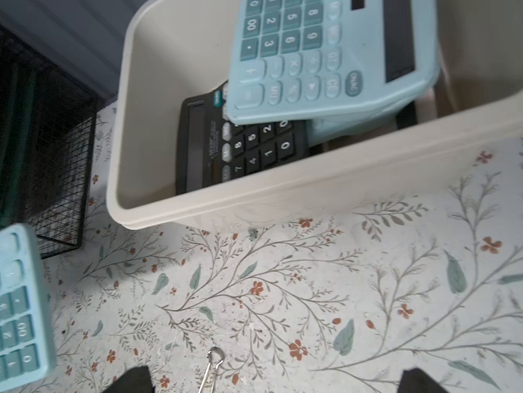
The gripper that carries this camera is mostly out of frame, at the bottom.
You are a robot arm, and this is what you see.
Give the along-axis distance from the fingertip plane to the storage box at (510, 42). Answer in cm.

about 10.2 cm

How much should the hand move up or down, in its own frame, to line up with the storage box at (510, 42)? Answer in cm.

up 10.8 cm

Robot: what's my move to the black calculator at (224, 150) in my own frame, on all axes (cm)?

left 5.3 cm / up 3.8 cm / forward 19.5 cm

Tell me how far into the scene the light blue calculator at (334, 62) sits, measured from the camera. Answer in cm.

about 19.3 cm

